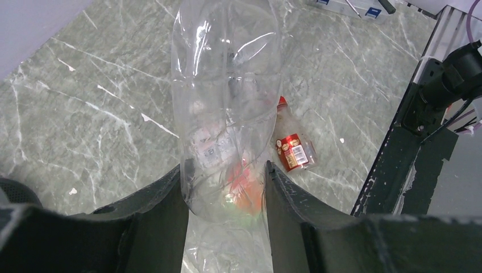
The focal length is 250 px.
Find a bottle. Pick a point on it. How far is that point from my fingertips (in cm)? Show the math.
Where the fingertips would meet: pixel (230, 166), depth ≈ 14.9 cm
Bottle: pixel (295, 150), depth ≈ 41.8 cm
Ahead = object depth - fingertip depth = 41.8 - 14.9 = 26.9 cm
Right of the fingertips ≈ 10.0 cm
Down from the fingertips ≈ 0.4 cm
Distance = sqrt(ahead^2 + right^2 + down^2) = sqrt(26.9^2 + 10.0^2 + 0.4^2) = 28.7 cm
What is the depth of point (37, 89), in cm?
47.9
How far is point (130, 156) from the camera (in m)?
0.448
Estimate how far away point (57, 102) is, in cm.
47.3
